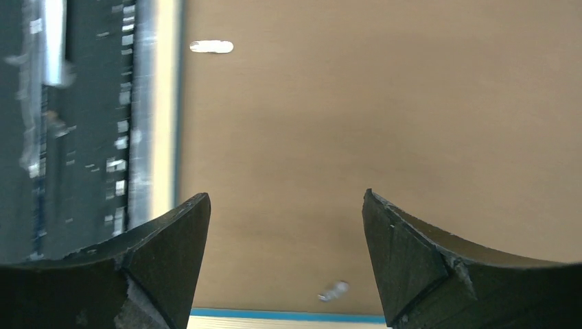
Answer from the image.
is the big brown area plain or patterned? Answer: It looks mostly plain, with no obvious pattern.
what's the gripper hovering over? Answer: It's over a flat brown surface with blue and cream edging.
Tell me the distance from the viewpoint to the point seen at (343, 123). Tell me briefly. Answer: It's 0.21 m away.
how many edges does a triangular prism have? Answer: 9 edges
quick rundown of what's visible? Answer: Two dark gripper fingers, a brown surface with blue and cream edges, a small white strip, a small greyish item near the bottom, and a dark cluttered area on the left.
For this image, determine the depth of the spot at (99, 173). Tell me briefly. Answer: That's 0.22 m.
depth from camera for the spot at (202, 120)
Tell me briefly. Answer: It's about 0.22 m away.
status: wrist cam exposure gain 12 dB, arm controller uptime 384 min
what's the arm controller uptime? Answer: 384 min
